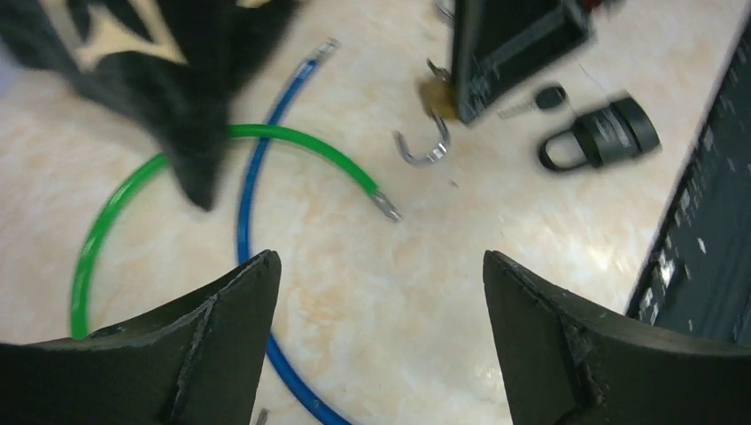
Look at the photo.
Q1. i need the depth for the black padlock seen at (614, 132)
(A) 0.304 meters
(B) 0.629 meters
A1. A

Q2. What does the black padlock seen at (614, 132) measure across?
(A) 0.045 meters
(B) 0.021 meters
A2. A

